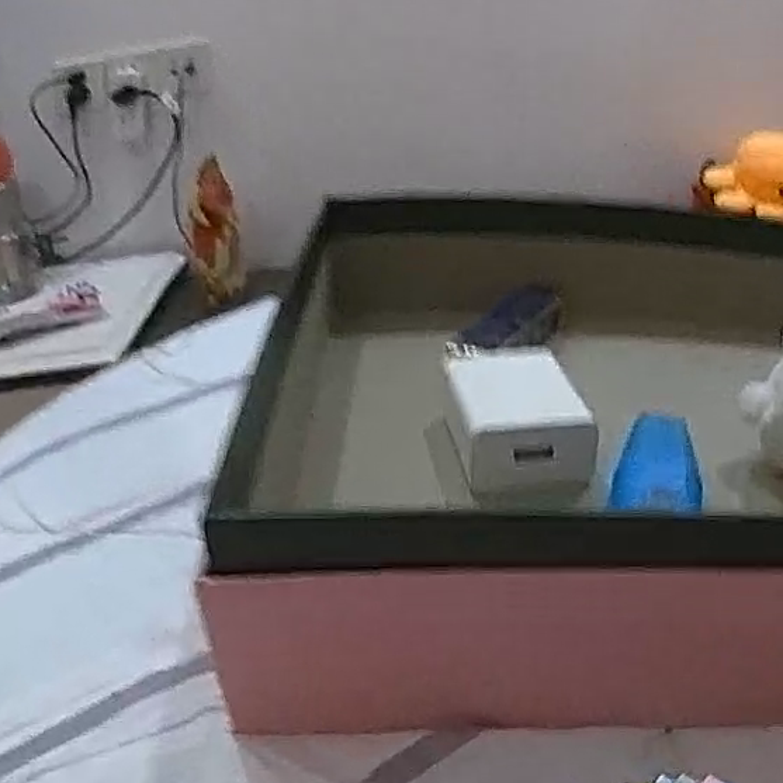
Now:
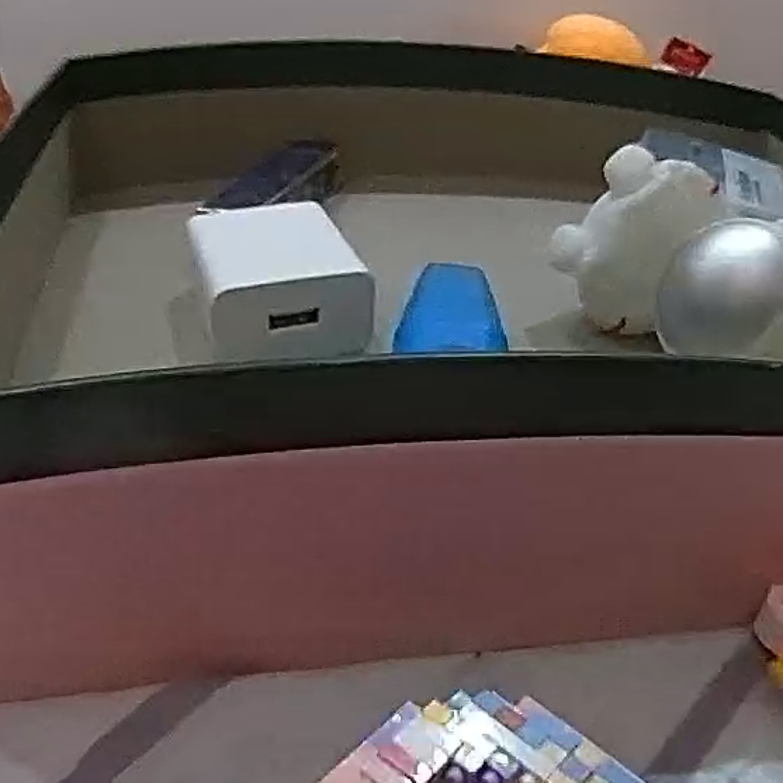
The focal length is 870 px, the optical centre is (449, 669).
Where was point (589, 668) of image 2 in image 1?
[751, 744]
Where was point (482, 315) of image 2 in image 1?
[682, 458]
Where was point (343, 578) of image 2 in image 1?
[577, 662]
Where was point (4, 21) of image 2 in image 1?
[220, 114]
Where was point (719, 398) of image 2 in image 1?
out of view
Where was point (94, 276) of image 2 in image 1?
[359, 396]
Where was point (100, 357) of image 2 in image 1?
[372, 470]
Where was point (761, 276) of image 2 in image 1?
out of view
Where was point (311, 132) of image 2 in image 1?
[539, 277]
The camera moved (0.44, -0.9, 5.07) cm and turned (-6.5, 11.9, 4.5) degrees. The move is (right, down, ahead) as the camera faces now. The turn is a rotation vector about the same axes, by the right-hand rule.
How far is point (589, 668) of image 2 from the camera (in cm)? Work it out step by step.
Match in image 1: (751, 744)
Lens distortion: too large to triangulate
Depth ≈ 15.4 cm
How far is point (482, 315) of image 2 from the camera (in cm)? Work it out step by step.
Match in image 1: (682, 458)
Lens distortion: too large to triangulate
Depth ≈ 18.9 cm
